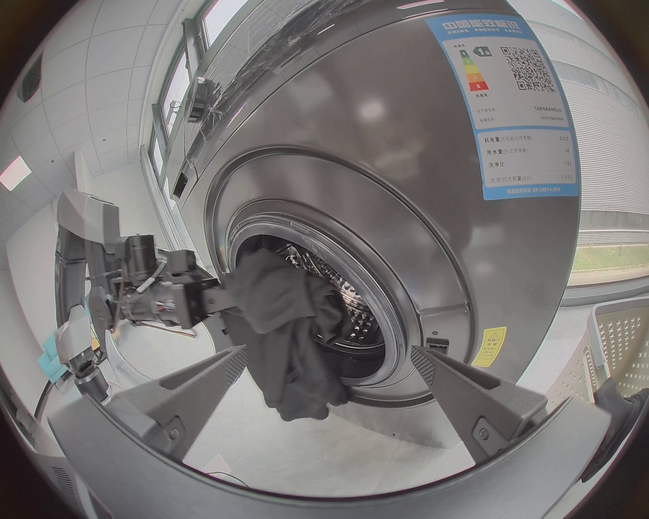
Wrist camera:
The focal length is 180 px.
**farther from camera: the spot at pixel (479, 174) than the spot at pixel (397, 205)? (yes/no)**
no

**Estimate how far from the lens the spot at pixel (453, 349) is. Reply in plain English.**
Depth: 13.1 centimetres.

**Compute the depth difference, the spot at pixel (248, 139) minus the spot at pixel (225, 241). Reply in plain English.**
Around -14.0 centimetres, I think.

